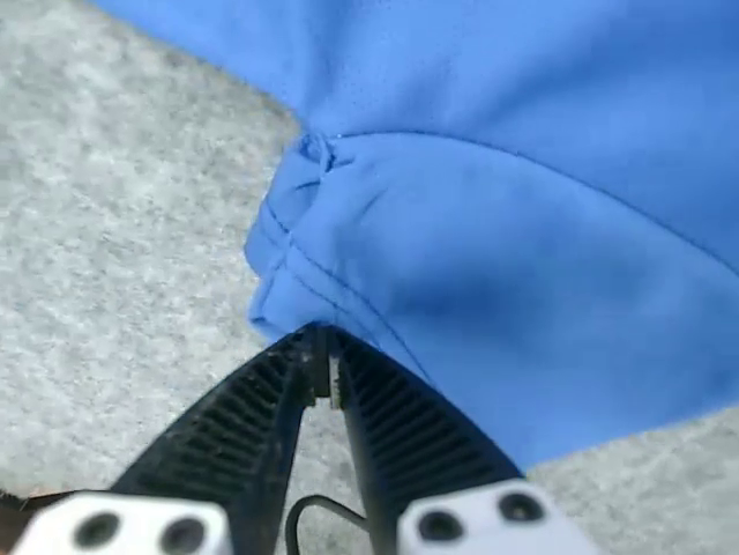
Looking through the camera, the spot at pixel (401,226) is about 123 millimeters away.
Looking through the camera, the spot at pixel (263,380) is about 107 millimeters away.
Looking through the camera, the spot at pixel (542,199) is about 116 millimeters away.
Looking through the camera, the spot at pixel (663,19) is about 98 millimeters away.
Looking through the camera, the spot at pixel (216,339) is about 155 millimeters away.
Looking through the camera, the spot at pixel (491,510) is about 76 millimeters away.
